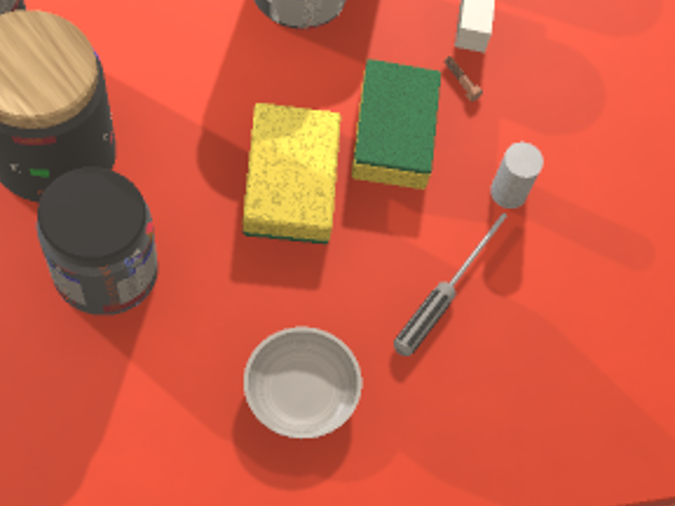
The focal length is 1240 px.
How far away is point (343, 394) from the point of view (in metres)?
0.895

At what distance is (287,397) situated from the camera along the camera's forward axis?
895 mm

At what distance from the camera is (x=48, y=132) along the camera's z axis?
0.848 meters

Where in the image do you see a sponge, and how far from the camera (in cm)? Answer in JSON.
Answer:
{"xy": [291, 174], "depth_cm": 93.8}

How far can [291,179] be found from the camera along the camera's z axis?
936 millimetres

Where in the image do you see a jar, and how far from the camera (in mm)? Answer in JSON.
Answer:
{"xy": [36, 99], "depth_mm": 837}

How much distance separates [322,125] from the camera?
0.956 metres

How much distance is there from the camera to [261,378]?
0.896m

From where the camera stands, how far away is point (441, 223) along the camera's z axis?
0.964m

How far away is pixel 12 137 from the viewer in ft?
2.785
